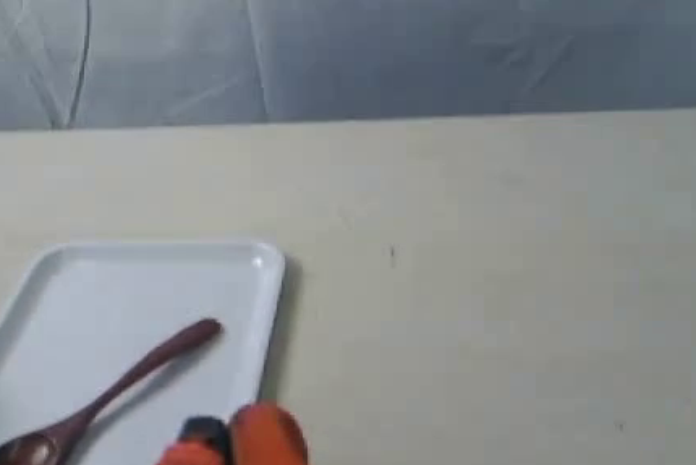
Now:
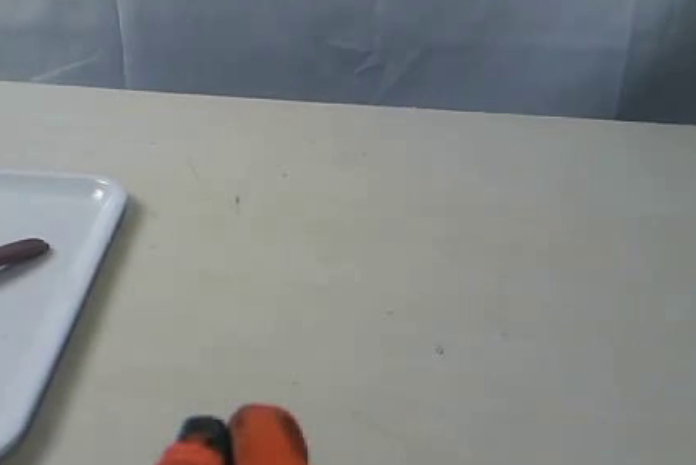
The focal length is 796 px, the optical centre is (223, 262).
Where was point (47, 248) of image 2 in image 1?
[219, 328]
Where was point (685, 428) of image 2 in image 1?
out of view
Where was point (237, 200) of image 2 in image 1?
[393, 251]
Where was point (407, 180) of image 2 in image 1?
[570, 209]
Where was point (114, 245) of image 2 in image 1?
[279, 317]
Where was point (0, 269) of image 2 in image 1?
[182, 356]
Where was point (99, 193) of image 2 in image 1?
[259, 260]
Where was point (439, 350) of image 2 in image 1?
[619, 425]
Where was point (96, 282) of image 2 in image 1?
[268, 362]
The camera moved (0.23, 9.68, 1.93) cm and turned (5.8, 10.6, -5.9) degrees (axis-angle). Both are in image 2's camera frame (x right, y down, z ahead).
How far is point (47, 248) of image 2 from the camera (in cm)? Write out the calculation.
In image 1: (219, 328)
Lens distortion: small
With the camera's turn undone = (219, 328) rotated by (-5.8, -10.6, 5.9) degrees = (58, 404)
Disparity in y = 404 - 248 = 156 px
Pixels from centre = 404 - 262 = 142 px
Depth = (focal length * move down - pixels from centre * move ahead) / disparity = (796 * 9.68 - 142 * 1.93) / 156 = (7705.28 - 274.06) / 156 = 7431.22 / 156 = 47.6 cm
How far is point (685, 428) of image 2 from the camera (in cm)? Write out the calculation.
In image 1: out of view, so can't triangulate
Depth: about 36.5 cm
